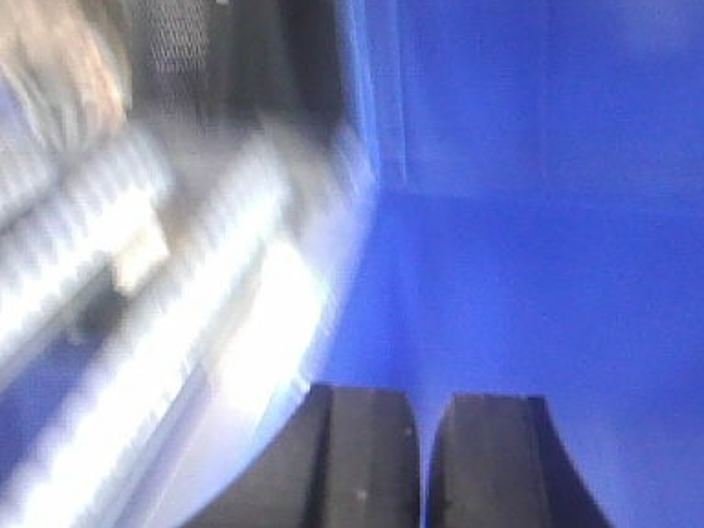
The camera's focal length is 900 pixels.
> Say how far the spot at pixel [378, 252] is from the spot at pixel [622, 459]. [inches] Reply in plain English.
About 8.5 in, straight-line.
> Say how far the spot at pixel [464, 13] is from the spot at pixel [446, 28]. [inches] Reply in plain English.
About 0.6 in, straight-line.
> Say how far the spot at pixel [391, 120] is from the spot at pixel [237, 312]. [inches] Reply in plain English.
About 12.3 in, straight-line.
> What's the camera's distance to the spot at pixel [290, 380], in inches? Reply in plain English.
It's about 14.8 in away.
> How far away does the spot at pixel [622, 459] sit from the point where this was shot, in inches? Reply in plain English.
Maybe 24.0 in.
